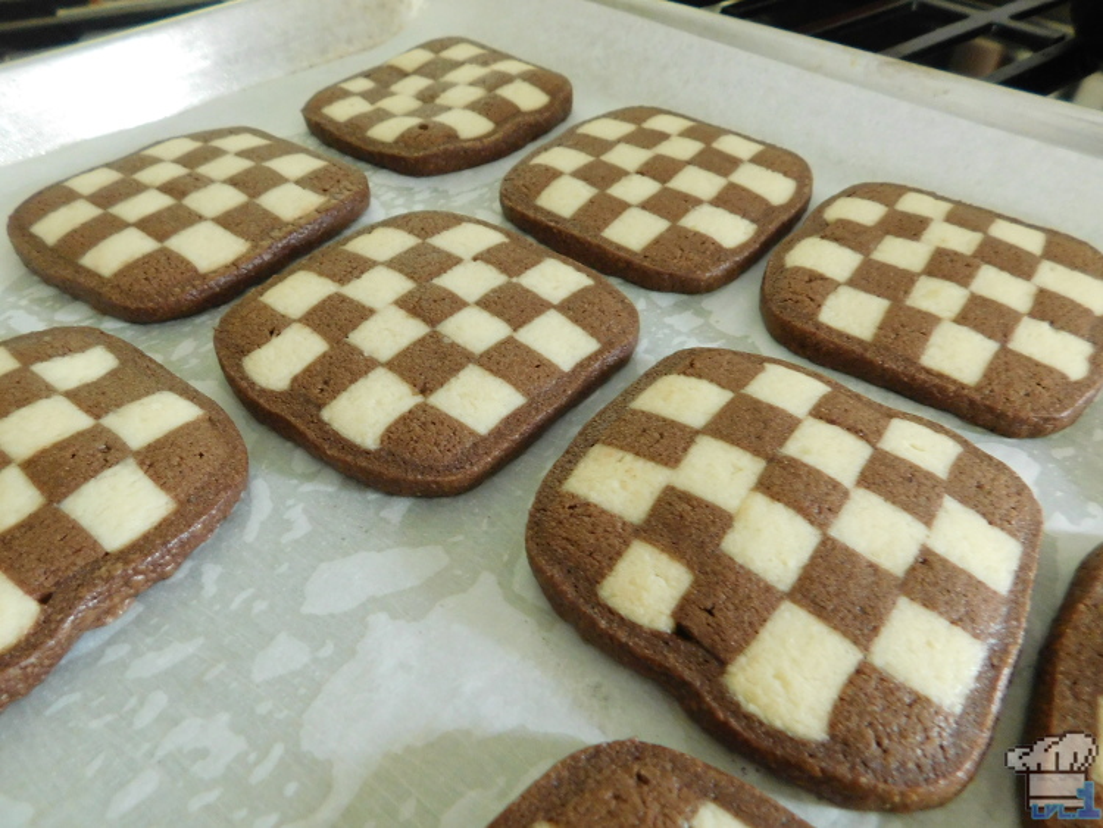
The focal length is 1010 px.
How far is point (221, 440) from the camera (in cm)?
13.3
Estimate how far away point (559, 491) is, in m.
0.126
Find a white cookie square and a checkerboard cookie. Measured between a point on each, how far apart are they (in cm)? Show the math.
White cookie square: pixel (793, 672), depth ≈ 10.8 cm
Checkerboard cookie: pixel (796, 569), depth ≈ 11.5 cm
Gap across the image ≈ 1.0 cm
Depth gap = 11.5 − 10.8 = 0.7 cm
Total distance = √(gap across the image² + depth gap²) = √(1.0² + 0.7²) = 1.2 cm
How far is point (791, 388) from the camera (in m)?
0.135
